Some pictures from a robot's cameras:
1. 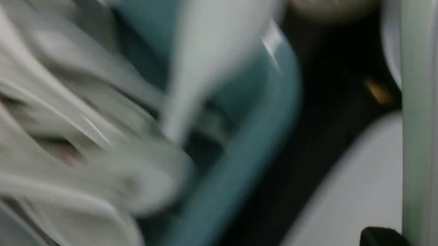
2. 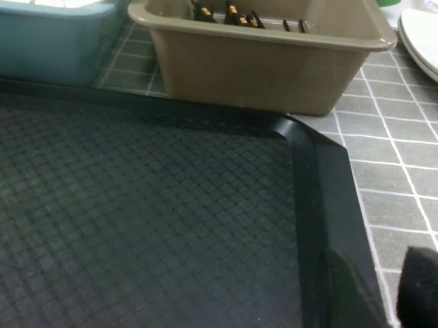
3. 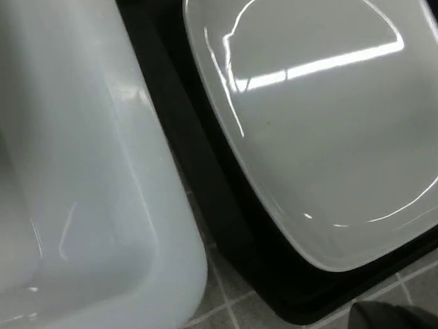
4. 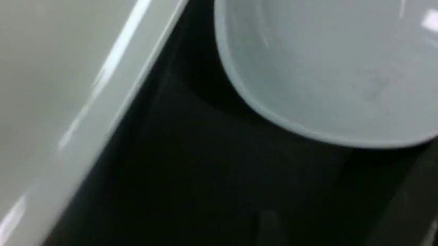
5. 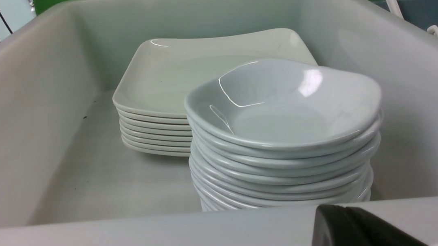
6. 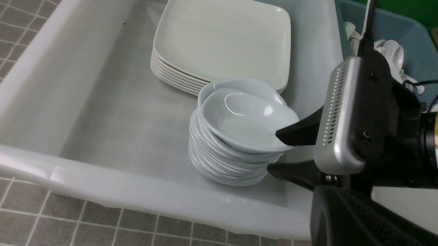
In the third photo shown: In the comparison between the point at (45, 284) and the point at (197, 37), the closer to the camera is the point at (45, 284).
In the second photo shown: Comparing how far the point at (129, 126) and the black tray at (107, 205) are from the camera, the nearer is the black tray at (107, 205).
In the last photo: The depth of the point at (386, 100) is twenty-one centimetres.
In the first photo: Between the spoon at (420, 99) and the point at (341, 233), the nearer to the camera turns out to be the spoon at (420, 99).
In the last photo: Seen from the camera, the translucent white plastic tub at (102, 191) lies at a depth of twenty-eight centimetres.
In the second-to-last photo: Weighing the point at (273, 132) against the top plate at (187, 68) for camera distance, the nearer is the point at (273, 132).
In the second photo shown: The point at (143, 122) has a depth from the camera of thirty-eight centimetres.
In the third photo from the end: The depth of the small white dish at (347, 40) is twenty-three centimetres.
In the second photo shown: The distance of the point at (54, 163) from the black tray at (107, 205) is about six centimetres.
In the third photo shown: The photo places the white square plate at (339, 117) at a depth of forty-six centimetres.
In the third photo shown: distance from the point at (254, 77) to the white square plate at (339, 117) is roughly eight centimetres
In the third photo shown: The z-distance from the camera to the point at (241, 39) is forty-four centimetres.
